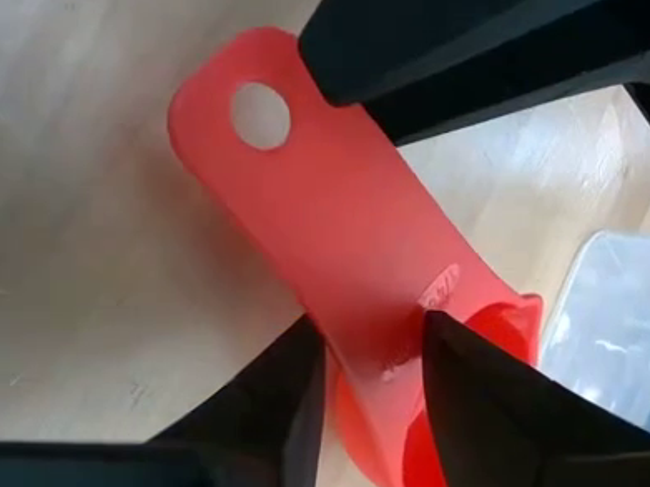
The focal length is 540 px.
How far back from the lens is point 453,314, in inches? 4.4 inches
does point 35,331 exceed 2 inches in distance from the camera yep
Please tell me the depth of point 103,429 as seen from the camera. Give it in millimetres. 97 millimetres
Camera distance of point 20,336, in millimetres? 84 millimetres
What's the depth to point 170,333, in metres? 0.102 metres
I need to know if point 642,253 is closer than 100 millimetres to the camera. nope
